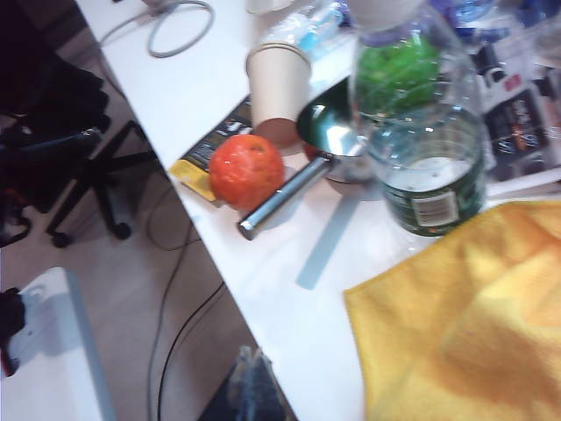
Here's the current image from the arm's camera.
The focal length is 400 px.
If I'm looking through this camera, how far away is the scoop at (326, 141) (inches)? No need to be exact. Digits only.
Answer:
15
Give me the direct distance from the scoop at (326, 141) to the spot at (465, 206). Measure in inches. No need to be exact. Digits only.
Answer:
7
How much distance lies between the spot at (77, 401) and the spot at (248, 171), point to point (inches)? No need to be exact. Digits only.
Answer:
10
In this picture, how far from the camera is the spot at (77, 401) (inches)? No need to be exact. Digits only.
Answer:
13
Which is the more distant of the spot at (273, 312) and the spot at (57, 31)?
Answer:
spot at (57, 31)
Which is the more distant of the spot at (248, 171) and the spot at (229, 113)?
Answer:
spot at (229, 113)
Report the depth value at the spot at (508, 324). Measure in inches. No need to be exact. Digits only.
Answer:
7
